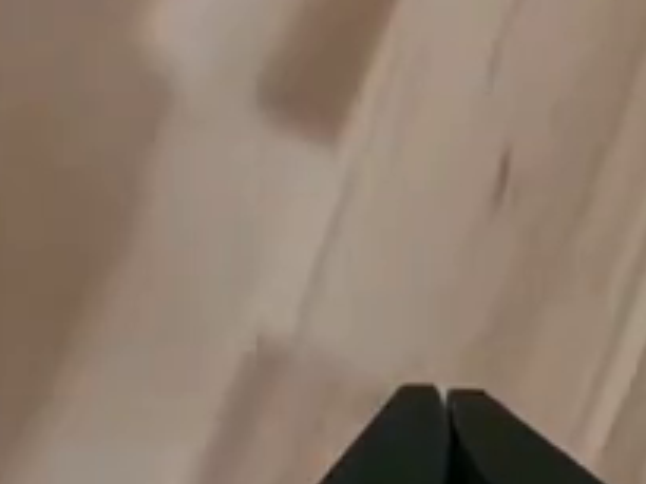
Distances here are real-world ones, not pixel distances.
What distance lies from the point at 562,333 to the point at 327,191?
0.216 ft

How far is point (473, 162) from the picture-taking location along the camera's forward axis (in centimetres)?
22.6

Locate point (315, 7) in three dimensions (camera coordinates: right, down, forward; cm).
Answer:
(-0.1, -4.8, 21.3)

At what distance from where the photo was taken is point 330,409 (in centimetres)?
21.9

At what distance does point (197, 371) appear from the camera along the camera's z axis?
20.9 cm

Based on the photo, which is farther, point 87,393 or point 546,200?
point 546,200

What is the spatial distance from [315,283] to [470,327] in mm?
38

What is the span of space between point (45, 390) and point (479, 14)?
0.396ft

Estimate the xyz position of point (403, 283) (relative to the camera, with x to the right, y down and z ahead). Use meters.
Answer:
(0.018, 0.009, 0.223)

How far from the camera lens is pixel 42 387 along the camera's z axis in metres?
0.20

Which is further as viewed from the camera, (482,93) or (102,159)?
(482,93)

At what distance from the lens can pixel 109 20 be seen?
7.90 inches

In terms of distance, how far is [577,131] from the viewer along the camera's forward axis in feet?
0.77

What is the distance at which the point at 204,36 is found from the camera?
0.678 feet

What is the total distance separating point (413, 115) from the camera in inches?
8.72

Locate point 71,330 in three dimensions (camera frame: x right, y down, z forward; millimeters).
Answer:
(-49, 17, 201)

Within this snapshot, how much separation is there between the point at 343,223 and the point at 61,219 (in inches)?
2.26

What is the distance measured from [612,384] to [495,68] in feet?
0.26

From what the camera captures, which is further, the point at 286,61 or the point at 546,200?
the point at 546,200

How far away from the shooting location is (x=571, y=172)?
23.4 cm

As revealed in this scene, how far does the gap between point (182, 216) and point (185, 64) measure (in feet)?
0.10
